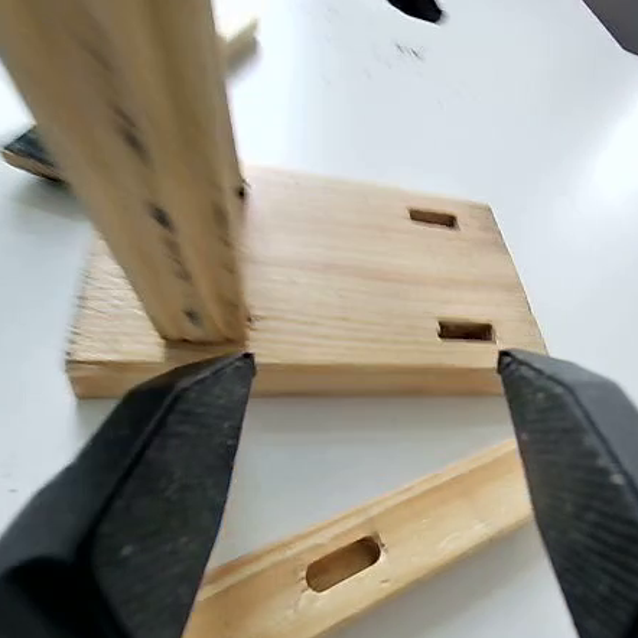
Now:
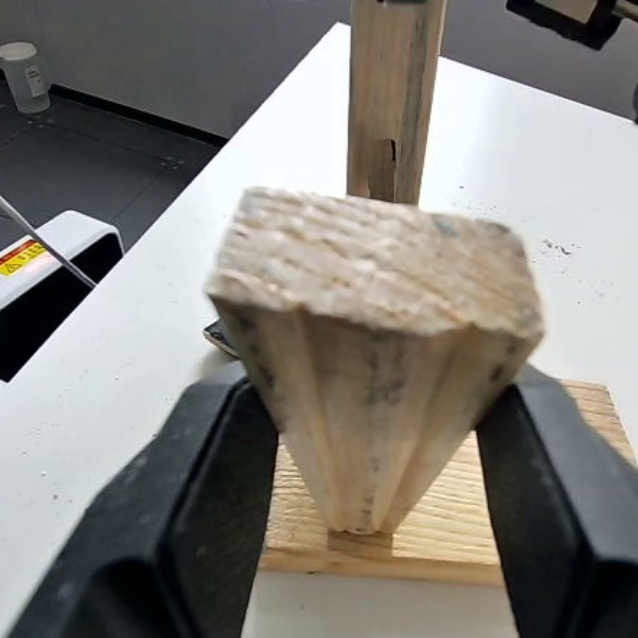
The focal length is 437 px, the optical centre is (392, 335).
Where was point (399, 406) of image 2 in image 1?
moved
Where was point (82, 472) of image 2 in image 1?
out of view
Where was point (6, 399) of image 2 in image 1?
out of view
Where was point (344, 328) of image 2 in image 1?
moved
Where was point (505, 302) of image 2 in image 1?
moved
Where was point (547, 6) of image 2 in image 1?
out of view
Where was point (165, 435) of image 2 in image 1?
on the gripper
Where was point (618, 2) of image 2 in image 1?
out of view
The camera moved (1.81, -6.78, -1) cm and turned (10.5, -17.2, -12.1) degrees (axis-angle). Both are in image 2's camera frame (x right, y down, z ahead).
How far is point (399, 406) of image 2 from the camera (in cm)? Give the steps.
Same point in image 1: it moved, so can't triangulate
Estimated depth ≈ 7.3 cm
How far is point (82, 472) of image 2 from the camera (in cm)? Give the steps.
Same point in image 1: out of view, so can't triangulate
Estimated depth ≈ 23.0 cm
